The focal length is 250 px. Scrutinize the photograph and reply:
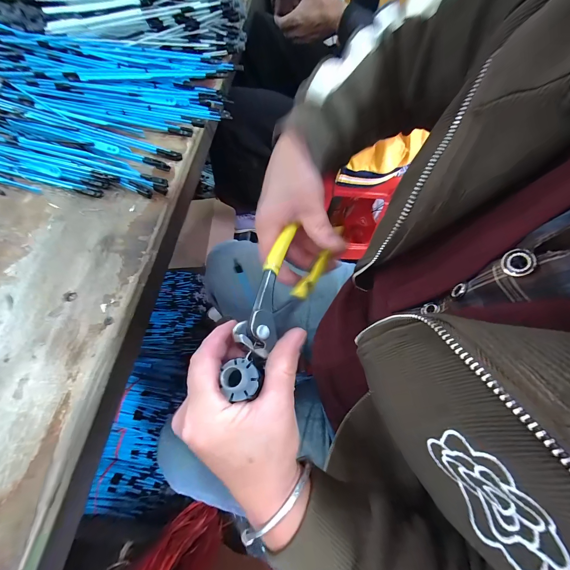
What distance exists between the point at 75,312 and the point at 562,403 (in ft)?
1.115

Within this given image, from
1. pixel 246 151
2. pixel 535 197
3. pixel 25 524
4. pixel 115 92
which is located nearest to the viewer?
pixel 535 197

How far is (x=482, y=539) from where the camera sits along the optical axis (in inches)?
4.68

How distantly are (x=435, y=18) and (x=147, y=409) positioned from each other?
0.863 m

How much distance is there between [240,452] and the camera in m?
0.143

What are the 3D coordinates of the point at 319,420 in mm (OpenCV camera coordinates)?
(48, 187, 350)

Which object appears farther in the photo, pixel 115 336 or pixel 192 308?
pixel 192 308

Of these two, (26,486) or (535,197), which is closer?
(535,197)

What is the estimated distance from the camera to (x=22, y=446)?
0.648ft

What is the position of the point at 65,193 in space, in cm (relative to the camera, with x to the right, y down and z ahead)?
(-27.9, -11.5, 32.1)

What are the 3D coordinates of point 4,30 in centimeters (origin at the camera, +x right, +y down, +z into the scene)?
(-44.5, -40.4, 40.3)

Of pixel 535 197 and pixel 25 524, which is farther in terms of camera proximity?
pixel 25 524

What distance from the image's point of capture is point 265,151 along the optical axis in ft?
2.087

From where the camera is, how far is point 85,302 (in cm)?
25.5

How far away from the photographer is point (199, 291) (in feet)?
2.648

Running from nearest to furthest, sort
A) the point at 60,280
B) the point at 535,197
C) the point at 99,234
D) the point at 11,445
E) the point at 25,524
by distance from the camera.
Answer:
1. the point at 535,197
2. the point at 25,524
3. the point at 11,445
4. the point at 60,280
5. the point at 99,234

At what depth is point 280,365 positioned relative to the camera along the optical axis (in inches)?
6.09

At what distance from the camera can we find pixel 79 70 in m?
0.388

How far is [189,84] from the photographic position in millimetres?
407

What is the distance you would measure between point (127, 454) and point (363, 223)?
1.096 metres

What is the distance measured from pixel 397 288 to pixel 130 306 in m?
0.254

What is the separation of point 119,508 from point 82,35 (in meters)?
1.005

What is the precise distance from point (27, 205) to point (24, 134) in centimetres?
11.3
